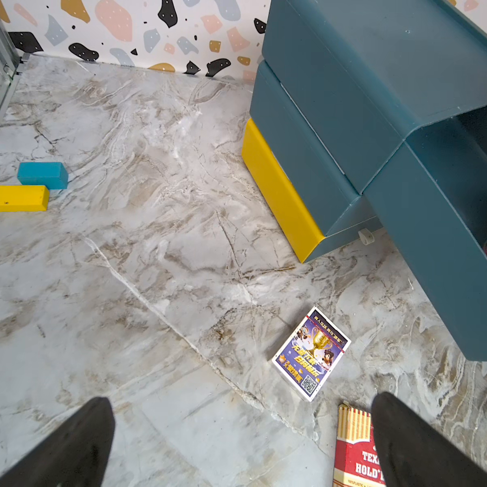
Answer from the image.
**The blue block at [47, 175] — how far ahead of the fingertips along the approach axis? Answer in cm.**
30 cm

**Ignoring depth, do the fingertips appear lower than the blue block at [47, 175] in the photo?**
yes

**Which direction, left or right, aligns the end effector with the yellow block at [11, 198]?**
left

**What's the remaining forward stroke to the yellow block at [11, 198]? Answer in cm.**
27 cm

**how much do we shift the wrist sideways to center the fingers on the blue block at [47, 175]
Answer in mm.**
left by 254 mm

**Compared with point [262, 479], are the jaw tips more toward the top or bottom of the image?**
top

